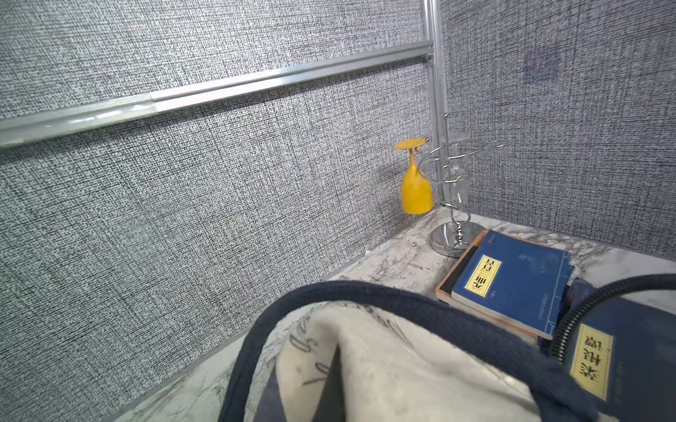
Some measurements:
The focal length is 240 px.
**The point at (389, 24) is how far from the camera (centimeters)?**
From the viewpoint of this photo, the point at (389, 24) is 64.3 cm away.

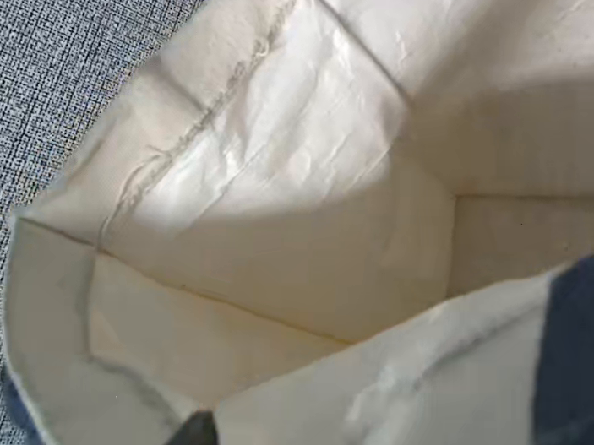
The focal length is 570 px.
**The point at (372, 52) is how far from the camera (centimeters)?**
From the viewpoint of this photo, the point at (372, 52) is 19.9 cm away.

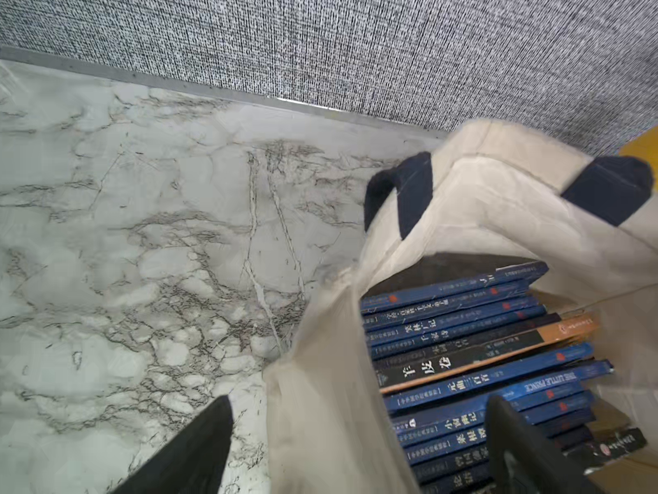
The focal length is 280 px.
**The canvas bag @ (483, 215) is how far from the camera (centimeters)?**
From the viewpoint of this photo, the canvas bag @ (483, 215) is 21.2 cm away.

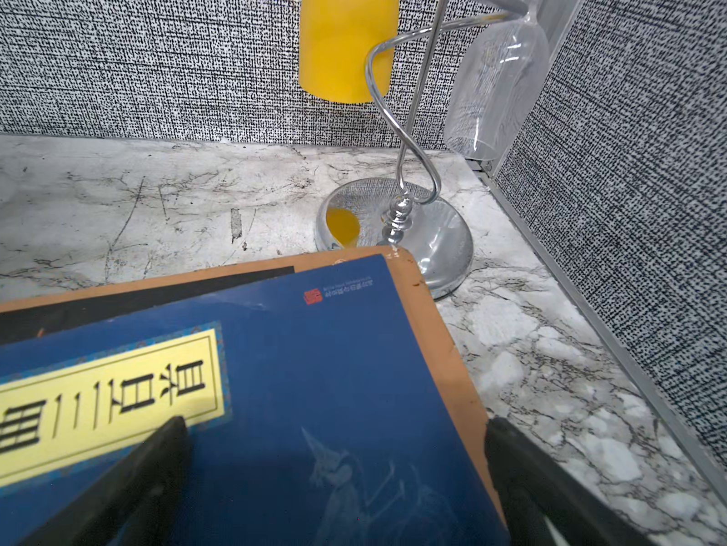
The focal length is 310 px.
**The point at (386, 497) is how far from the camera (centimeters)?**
From the viewpoint of this photo, the point at (386, 497) is 8.9 cm away.

